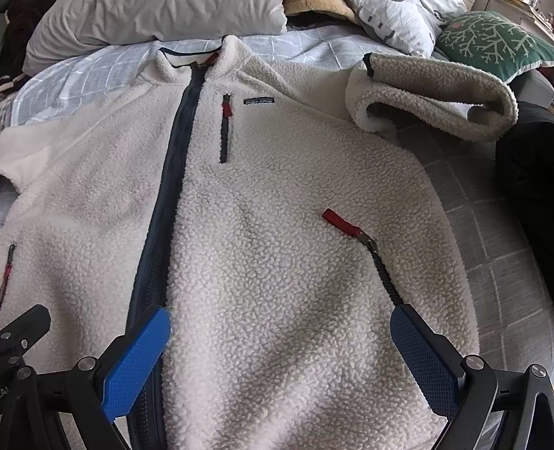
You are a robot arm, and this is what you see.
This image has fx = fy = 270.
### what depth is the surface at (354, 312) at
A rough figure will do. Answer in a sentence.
Seen from the camera, the surface at (354, 312) lies at a depth of 8 in.

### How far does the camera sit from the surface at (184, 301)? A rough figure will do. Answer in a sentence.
The depth at the surface at (184, 301) is 8 in.

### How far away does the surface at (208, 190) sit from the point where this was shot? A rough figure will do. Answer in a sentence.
The surface at (208, 190) is at a depth of 10 in.

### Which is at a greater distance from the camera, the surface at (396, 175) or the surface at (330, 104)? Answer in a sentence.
Comparing the surface at (330, 104) and the surface at (396, 175), the more distant object is the surface at (330, 104).

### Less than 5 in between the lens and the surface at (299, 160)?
No.

